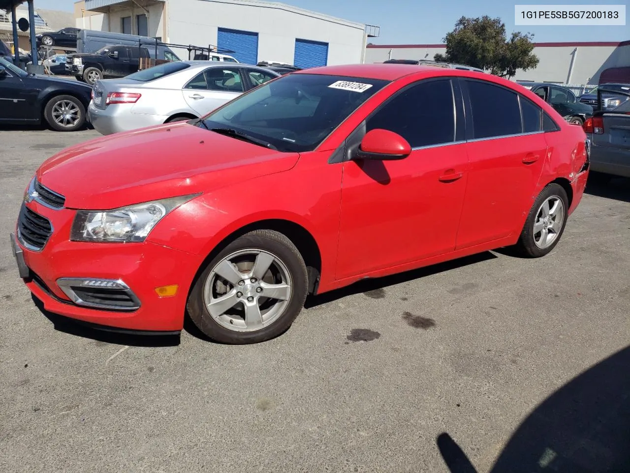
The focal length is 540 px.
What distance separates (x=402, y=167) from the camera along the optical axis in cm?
354

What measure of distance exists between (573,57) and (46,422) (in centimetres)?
4812

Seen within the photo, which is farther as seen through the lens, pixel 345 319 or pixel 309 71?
pixel 309 71

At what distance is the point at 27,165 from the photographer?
24.4 feet

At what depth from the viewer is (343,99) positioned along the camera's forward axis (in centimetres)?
369

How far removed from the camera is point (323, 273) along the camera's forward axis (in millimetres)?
3404

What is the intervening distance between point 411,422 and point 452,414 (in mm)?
236

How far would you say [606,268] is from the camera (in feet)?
16.3

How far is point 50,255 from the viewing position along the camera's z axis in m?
2.78

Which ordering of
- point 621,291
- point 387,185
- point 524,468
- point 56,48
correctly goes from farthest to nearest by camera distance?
point 56,48 → point 621,291 → point 387,185 → point 524,468

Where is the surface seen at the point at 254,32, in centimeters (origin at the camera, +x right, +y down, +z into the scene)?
(-387, -1300, 3425)

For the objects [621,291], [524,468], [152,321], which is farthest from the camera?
[621,291]

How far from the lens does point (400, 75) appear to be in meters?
3.78

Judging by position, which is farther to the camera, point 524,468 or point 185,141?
point 185,141

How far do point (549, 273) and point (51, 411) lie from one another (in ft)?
13.1

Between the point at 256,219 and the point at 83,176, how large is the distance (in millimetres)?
992

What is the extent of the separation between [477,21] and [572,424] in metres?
39.2

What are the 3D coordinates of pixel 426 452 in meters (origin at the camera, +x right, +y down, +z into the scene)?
(0.51, 0.99, 2.46)

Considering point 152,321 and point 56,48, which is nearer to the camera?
point 152,321

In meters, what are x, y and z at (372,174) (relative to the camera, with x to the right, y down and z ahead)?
(0.37, -0.39, 3.40)

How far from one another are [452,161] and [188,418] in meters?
2.44

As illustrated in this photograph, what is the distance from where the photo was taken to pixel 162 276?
276 centimetres

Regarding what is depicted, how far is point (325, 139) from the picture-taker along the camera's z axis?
3.34 m
